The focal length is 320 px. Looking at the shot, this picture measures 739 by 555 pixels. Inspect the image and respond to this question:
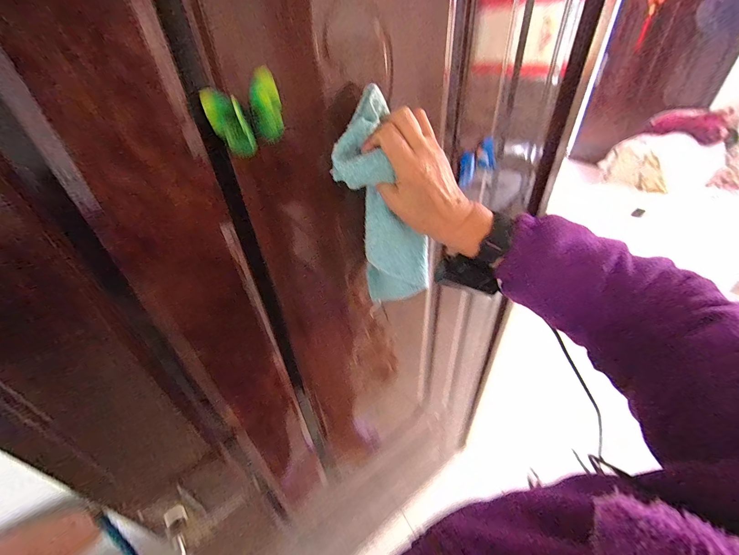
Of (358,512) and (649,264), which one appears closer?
(649,264)

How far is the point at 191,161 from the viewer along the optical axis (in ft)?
0.81

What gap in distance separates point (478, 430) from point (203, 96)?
1166 millimetres

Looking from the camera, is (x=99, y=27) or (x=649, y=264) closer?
(x=99, y=27)

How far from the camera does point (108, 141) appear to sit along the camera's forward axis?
0.696 ft

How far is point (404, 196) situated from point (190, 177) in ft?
0.62

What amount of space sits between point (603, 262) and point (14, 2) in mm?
441

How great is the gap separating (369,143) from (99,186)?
0.22 metres

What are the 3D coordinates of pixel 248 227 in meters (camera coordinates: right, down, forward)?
(-0.116, -0.048, 0.306)

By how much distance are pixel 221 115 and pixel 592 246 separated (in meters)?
0.34

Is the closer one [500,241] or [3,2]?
[3,2]

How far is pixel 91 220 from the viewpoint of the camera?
8.96 inches

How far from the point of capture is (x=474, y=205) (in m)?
0.34

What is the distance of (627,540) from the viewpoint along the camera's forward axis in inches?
4.64

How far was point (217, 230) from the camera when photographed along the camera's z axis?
0.942 feet

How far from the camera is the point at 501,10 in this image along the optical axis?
37.1cm

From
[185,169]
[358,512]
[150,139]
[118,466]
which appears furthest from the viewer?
[358,512]

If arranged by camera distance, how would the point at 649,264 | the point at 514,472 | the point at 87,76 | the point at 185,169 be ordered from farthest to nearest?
the point at 514,472 > the point at 649,264 > the point at 185,169 > the point at 87,76

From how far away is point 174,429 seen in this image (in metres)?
0.38

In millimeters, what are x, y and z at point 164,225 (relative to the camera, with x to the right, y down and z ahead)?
(-168, -43, 260)

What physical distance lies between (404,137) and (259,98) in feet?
0.43

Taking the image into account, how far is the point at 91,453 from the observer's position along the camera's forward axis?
312 millimetres

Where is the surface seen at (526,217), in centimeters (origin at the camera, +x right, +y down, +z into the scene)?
(16.3, -6.2, 32.8)
